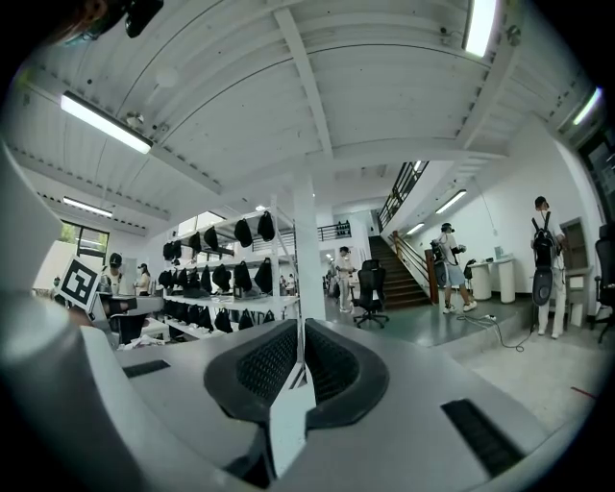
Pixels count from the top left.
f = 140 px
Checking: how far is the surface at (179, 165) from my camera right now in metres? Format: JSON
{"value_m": 1.43}
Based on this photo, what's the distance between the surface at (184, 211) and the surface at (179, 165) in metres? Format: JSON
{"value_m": 1.48}
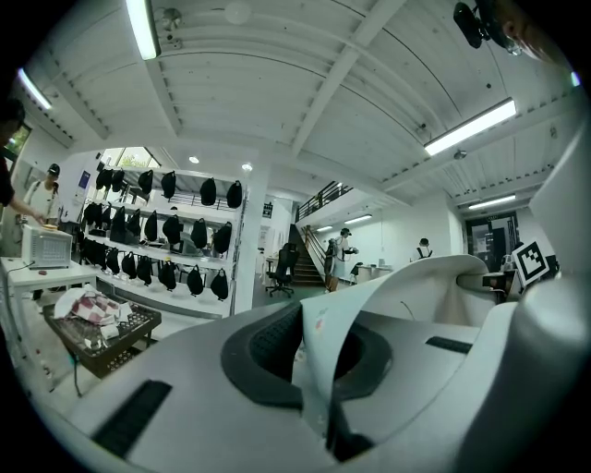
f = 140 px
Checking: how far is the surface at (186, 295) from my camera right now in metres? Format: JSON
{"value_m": 1.17}
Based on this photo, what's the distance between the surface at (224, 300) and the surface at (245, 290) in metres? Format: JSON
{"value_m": 0.49}
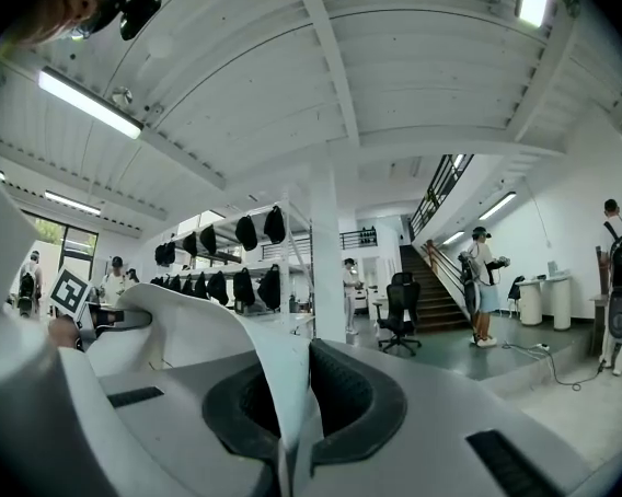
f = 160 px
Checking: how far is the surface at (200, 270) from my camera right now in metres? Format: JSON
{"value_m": 1.30}
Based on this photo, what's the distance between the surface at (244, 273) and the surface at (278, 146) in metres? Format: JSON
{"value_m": 1.53}
